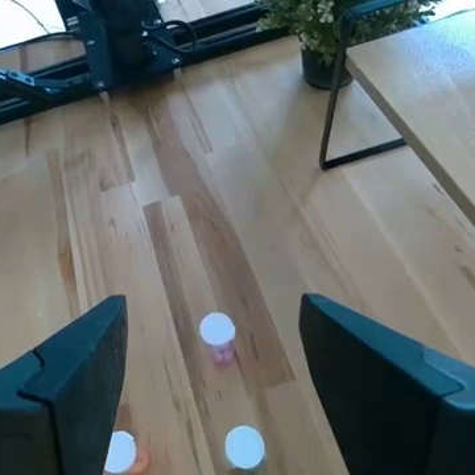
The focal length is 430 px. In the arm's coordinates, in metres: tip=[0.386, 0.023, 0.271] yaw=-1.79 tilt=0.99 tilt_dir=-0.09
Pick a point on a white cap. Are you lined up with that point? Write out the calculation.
White cap: pixel (243, 442)
Where the gripper would land, going straight down: (255, 452)
Offset right in the image ≈ -0.008 m
Offset up in the image ≈ 0.007 m
Image right, in the arm's axes = (cos(yaw), sin(yaw)) = (cos(-1.79), sin(-1.79)) = (-0.217, -0.976)
Image up, in the arm's axes = (-sin(yaw), cos(yaw)) = (0.976, -0.217)
Move = offset right · image right + offset up · image up = -0.008 · (-0.217, -0.976) + 0.007 · (0.976, -0.217) = (0.009, 0.006) m
New position = tip + move = (0.386, 0.023) + (0.009, 0.006) = (0.395, 0.029) m
Distance to move = √(0.009² + 0.006²) = 0.011 m
Lined up (within 0.02 m)? 0.011 < 0.02, so yes
